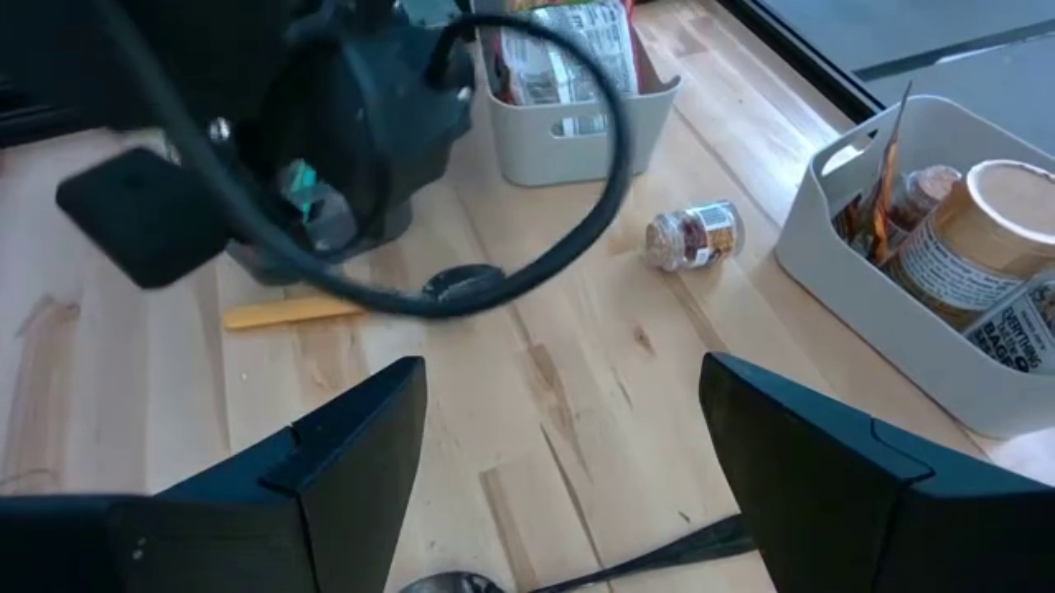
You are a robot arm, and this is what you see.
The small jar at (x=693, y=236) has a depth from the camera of 35.3 centimeters.
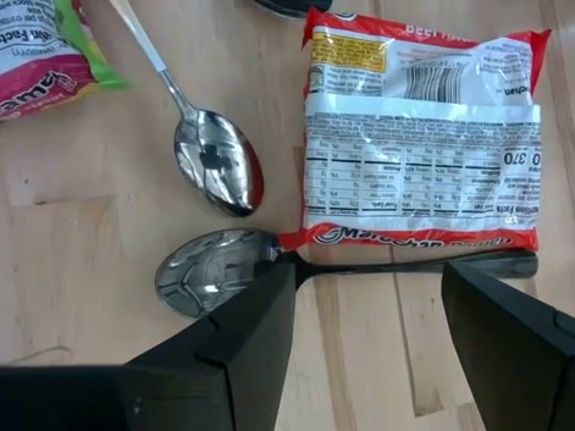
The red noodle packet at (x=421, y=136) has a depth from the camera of 18.8 centimeters.
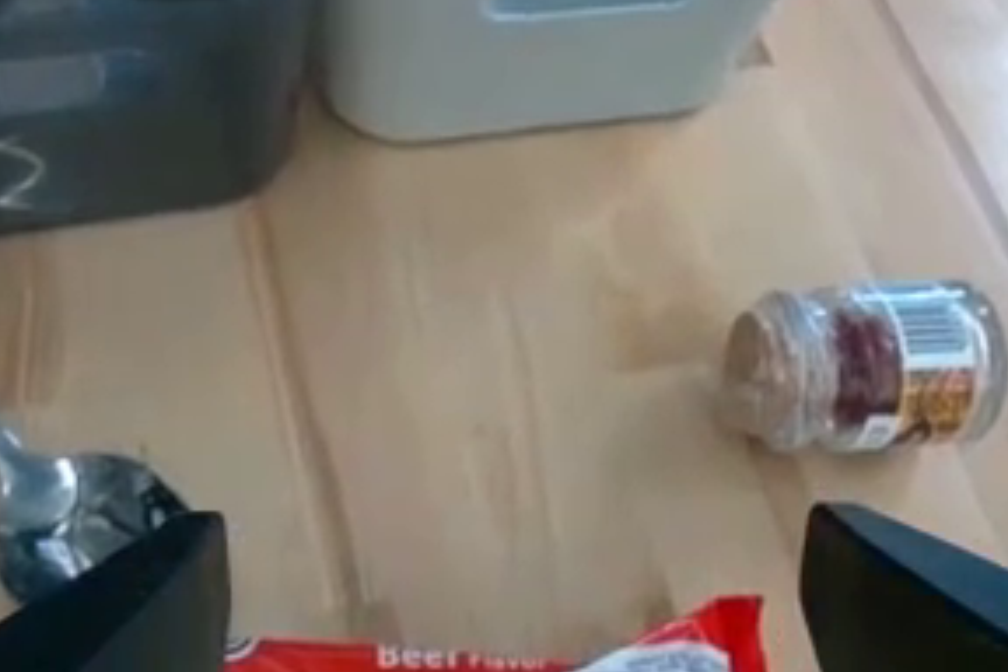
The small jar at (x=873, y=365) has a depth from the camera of 26.4 centimeters.
